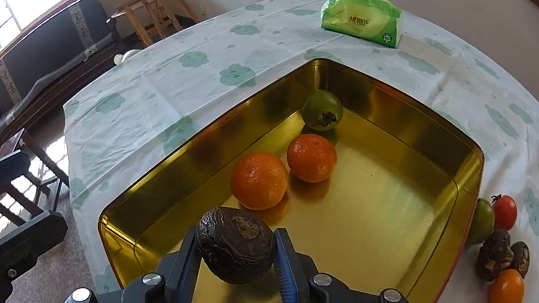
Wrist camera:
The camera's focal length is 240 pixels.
Input: In terms of the image's left and right, which way does the dark wrinkled fruit located at (235, 242) go to reach the green tomato located at (322, 109)?
Output: Right.
Input: Is a finger opening of 20mm too small for the dark wrinkled fruit located at (235, 242)?
Output: Yes.
Input: In the image, should the dark wrinkled fruit located at (235, 242) move up or down to reach the green tomato located at (322, 109)?
Output: Up.
Input: So to get the green tomato located at (322, 109) to the dark wrinkled fruit located at (235, 242), are we moving it closer to the camera or farther from the camera?
Output: Closer.
